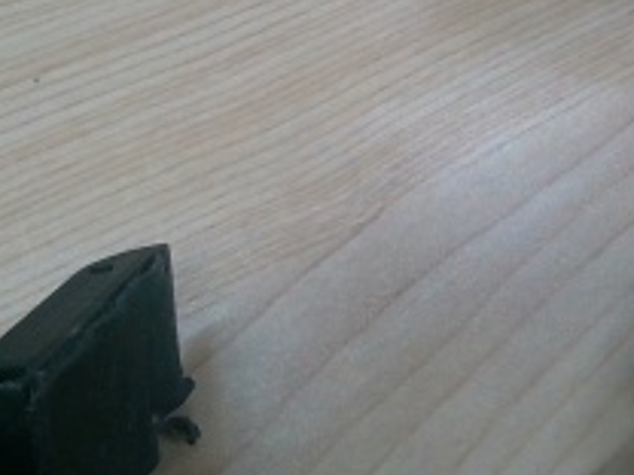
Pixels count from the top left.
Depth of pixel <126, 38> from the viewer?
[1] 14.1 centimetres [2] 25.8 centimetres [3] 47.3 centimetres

[1]

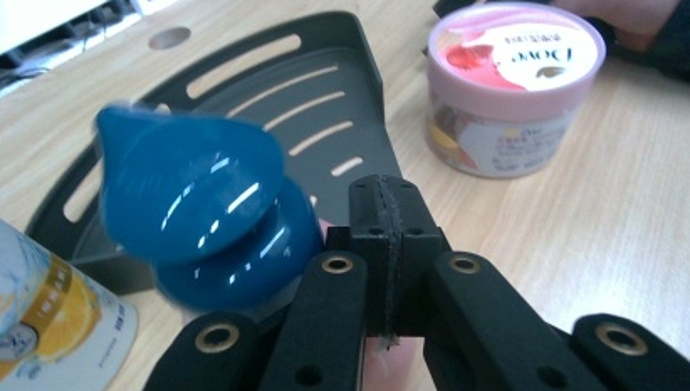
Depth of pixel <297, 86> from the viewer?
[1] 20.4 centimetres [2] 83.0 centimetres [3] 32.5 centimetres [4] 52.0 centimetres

[3]

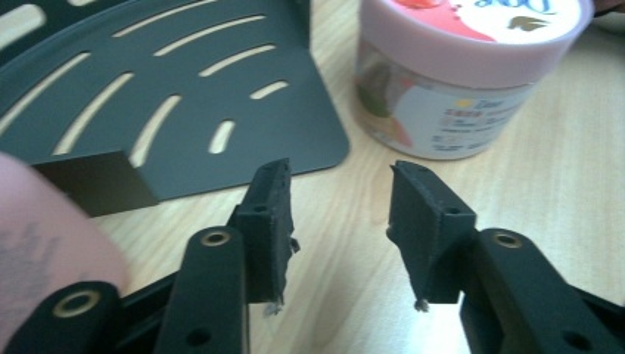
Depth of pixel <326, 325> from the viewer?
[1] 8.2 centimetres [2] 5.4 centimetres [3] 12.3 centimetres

[3]

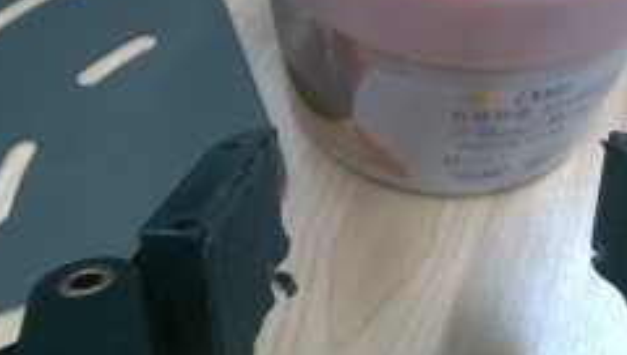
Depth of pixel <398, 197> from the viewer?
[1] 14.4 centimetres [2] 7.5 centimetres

[1]

